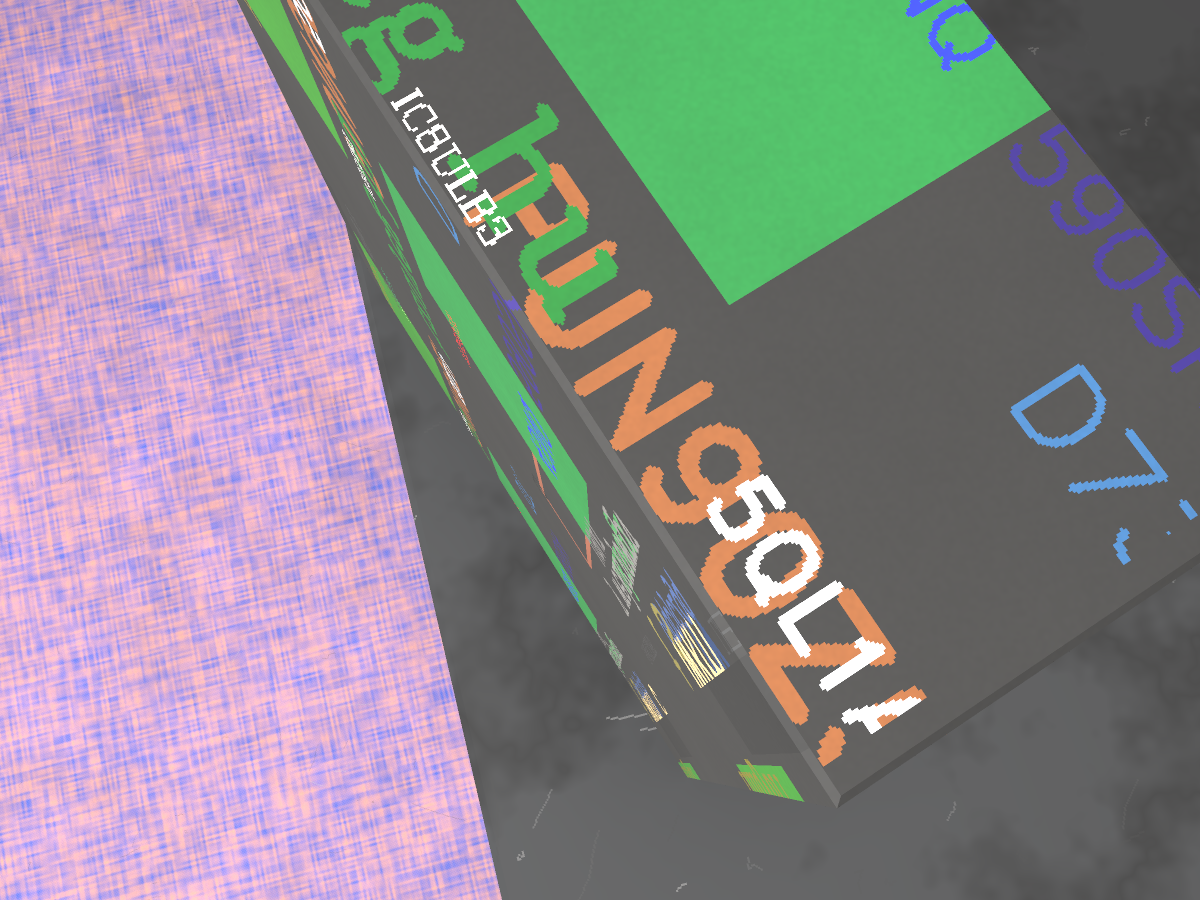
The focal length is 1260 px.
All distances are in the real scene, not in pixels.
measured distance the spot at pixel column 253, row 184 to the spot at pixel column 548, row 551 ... 804 mm
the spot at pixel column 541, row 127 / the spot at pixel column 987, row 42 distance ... 46 mm
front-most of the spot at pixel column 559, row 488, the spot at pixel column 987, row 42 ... the spot at pixel column 987, row 42
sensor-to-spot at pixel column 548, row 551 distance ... 312 mm
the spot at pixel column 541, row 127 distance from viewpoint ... 125 mm
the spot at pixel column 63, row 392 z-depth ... 987 mm
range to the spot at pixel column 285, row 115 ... 1044 mm
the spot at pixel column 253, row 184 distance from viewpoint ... 1029 mm
